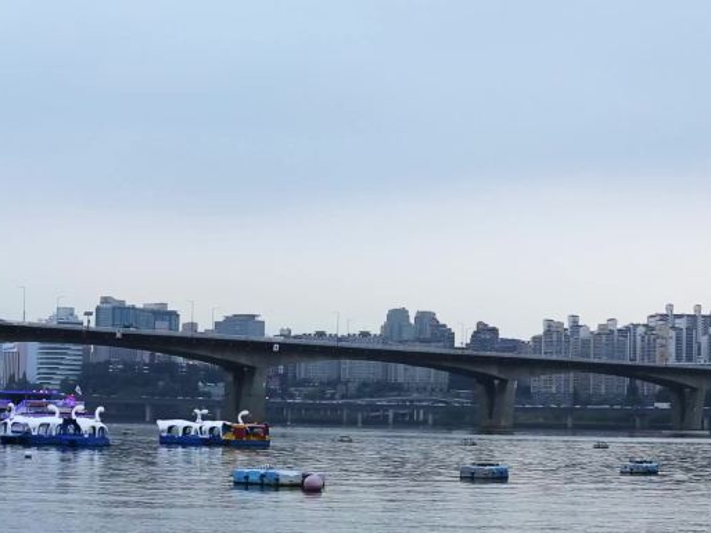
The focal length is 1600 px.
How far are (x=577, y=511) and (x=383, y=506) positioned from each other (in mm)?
9428

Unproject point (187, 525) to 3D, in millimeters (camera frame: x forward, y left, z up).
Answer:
(65512, 6878, -10634)

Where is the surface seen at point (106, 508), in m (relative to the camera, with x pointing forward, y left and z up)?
(71.62, 11.20, -10.89)

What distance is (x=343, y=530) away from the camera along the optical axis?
2574 inches

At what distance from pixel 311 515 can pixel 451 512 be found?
23.5 feet

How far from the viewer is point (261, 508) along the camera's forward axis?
7400 centimetres

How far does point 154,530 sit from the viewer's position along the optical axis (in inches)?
2475

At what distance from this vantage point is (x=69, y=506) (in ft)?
238

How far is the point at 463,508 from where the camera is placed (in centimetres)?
7723

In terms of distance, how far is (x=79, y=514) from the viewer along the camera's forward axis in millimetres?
68550

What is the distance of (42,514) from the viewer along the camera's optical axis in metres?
68.1

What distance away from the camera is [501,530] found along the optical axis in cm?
6674

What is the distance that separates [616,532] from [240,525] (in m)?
15.8

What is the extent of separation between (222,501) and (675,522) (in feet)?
70.4

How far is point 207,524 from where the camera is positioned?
217ft

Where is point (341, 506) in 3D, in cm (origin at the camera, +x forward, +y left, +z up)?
(7700, 67, -1154)
